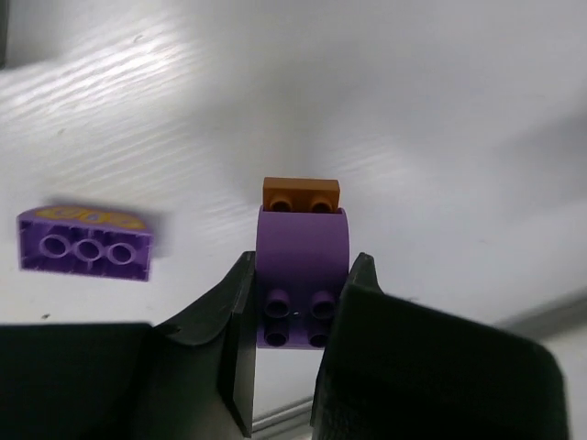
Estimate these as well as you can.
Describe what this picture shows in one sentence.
A dark gripper holds a purple toy brick with an orange-brown piece at its far end, above a pale surface where another purple brick lies to the left.

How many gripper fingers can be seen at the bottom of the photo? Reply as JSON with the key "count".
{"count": 2}

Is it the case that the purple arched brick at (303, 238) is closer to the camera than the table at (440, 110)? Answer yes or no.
Yes.

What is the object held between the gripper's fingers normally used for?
Building toy models

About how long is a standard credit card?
A standard credit card is about 8.6 centimetres long.

